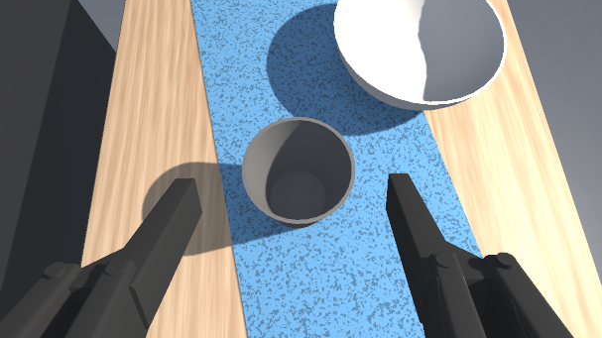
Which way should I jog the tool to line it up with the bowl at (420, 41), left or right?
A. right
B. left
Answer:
A
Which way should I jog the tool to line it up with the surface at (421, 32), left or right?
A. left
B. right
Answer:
B
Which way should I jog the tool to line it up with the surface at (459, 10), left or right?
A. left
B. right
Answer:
B
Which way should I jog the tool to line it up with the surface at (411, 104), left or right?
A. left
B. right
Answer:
B
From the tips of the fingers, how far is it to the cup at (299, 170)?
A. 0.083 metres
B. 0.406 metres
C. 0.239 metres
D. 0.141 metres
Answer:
C
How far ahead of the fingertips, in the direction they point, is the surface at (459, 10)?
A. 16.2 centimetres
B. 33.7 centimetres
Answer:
B
